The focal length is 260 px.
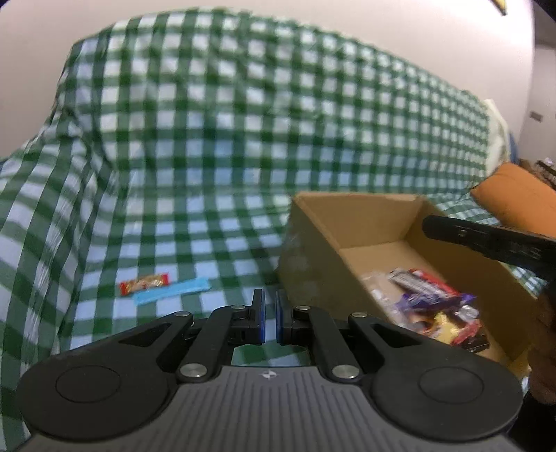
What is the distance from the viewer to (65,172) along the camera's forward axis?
293 mm

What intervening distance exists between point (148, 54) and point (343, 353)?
0.56m

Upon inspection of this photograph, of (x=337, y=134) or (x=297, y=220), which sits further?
(x=337, y=134)

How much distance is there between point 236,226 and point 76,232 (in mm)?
284

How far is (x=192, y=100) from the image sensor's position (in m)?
0.44

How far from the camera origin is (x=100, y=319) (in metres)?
0.26

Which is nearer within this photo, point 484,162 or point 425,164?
point 425,164

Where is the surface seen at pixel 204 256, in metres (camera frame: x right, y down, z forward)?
(-0.106, 0.037, 0.399)

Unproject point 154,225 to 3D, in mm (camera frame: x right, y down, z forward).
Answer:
(-213, -13, 439)

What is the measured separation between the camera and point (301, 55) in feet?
1.55

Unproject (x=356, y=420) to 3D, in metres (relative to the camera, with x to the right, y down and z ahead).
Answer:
(0.018, 0.040, 0.042)

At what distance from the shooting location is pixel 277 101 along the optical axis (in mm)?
498

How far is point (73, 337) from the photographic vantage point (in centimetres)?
23.1

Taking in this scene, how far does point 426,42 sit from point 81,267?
122.9 centimetres

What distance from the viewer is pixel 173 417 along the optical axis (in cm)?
4.2

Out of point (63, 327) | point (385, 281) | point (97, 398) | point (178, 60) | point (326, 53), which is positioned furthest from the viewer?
point (326, 53)

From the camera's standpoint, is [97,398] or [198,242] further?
[198,242]

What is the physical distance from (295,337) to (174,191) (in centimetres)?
46.0

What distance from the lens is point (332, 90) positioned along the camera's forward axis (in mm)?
528

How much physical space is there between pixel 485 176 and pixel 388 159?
68.9 centimetres

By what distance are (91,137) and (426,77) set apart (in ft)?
3.04

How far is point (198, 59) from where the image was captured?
16.35 inches

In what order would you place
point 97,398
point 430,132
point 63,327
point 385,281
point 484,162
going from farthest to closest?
point 484,162
point 430,132
point 385,281
point 63,327
point 97,398
